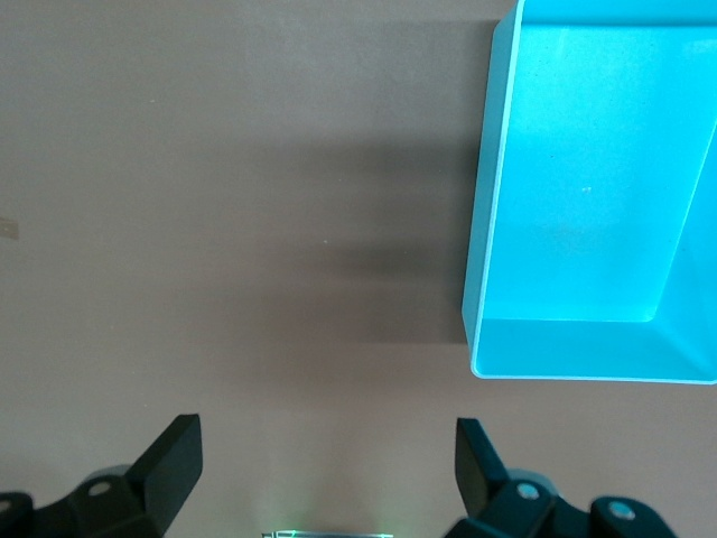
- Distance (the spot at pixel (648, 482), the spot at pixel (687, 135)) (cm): 46.3
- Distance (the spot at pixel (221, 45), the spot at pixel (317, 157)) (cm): 13.2
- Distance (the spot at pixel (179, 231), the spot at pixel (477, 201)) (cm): 31.3
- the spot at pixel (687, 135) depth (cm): 41.4
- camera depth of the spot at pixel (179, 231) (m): 0.466
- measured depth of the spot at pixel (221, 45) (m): 0.395
